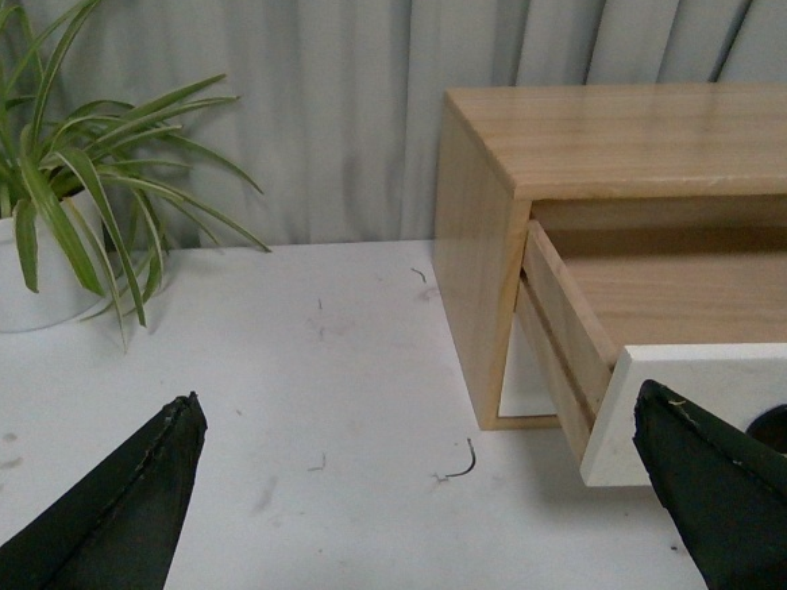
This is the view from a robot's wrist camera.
Measured left/right from the fingertips, the potted spider plant at (18, 212) sits 27.7 cm to the left.
Along where the gripper points, the separation between its tips and the potted spider plant at (18, 212) is 31.7 cm.
